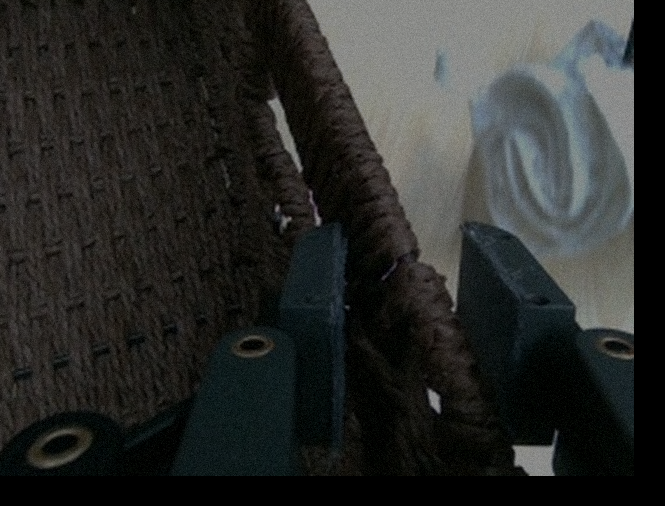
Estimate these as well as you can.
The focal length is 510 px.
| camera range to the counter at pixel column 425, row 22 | 31 centimeters |
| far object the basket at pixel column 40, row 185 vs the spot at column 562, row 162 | The basket at pixel column 40, row 185 |
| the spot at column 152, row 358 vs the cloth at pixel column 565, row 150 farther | The spot at column 152, row 358 |
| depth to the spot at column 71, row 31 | 25 centimeters |
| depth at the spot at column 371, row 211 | 10 centimeters |
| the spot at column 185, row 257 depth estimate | 21 centimeters |
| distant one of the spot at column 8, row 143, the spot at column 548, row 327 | The spot at column 8, row 143 |
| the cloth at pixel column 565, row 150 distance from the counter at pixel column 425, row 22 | 18 centimeters |
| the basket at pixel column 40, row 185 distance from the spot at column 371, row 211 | 17 centimeters |
